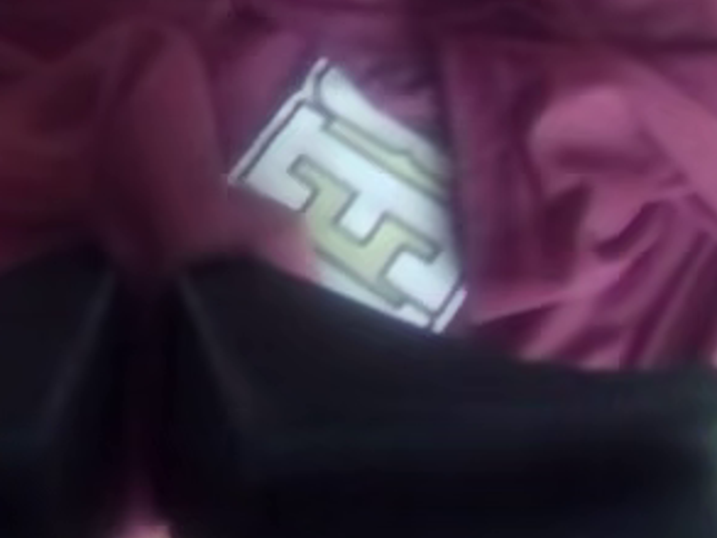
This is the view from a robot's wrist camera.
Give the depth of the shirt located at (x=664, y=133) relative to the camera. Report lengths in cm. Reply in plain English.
The distance between the lens and the shirt located at (x=664, y=133) is 25.7 centimetres.
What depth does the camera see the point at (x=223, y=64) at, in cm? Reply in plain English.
Relative to the camera, the point at (x=223, y=64) sits at a depth of 29.4 centimetres.
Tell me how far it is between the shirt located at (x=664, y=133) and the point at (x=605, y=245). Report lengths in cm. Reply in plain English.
Measured point to point, the shirt located at (x=664, y=133) and the point at (x=605, y=245) are 4.0 centimetres apart.
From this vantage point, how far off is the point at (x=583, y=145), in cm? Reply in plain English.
From where the picture was taken, the point at (x=583, y=145) is about 26.0 centimetres away.
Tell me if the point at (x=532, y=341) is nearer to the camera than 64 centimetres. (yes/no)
Yes.
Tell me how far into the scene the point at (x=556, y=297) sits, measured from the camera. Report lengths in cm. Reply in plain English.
The camera is separated from the point at (x=556, y=297) by 26.7 centimetres.
